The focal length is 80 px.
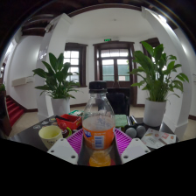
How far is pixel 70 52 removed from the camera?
2922 mm

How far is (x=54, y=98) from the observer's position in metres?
0.532

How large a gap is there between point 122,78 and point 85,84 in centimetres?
177.0

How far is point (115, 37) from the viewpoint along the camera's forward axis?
2689 mm

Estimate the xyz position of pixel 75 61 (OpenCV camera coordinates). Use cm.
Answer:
(-107.4, -169.0, 321.0)

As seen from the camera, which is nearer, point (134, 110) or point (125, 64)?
point (134, 110)

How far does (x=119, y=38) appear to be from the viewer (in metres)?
2.639

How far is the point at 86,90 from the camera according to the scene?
3.566 meters

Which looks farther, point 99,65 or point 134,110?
point 99,65

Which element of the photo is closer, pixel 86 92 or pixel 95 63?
pixel 95 63

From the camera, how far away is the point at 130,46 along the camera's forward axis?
8.573 feet

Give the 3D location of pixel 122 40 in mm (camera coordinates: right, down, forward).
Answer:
(1120, -2607, 2628)

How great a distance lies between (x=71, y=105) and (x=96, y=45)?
298.7cm

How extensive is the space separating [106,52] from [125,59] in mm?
987

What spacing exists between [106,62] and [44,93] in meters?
3.129

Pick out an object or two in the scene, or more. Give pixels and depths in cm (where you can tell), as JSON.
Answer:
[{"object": "small yellow-green cup", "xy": [51, 134], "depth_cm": 24.4}, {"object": "clear plastic bottle", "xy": [98, 122]}, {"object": "dark table", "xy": [26, 140]}, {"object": "door", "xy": [114, 66], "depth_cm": 332.7}]

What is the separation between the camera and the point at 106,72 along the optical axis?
3.501 m

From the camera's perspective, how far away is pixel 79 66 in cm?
332.1
